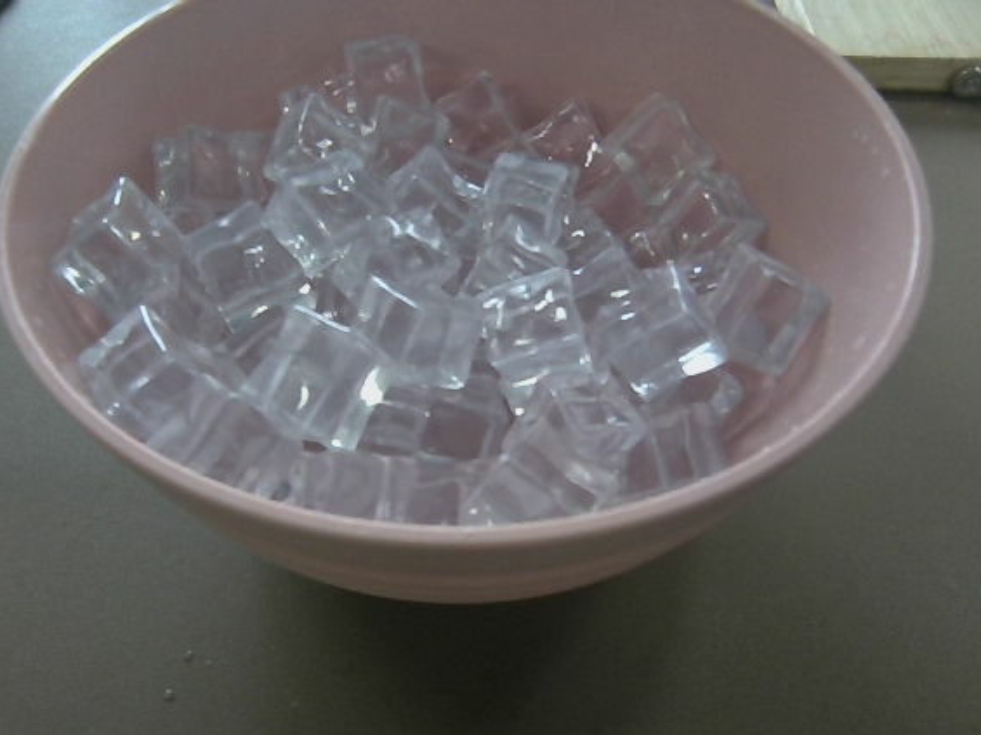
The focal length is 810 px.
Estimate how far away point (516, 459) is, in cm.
17.4
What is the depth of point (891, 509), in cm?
24.5
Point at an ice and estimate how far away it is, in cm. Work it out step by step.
Location: (205, 169)
Edge pixels: (155, 178), (263, 178)
Size in pixels = 263 − 155 = 108 px
True size ≈ 2.9 cm
Depth = focal length × true size ÷ size in pixels = 810 × 2.9 ÷ 108 = 21.8 cm
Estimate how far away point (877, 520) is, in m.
0.243
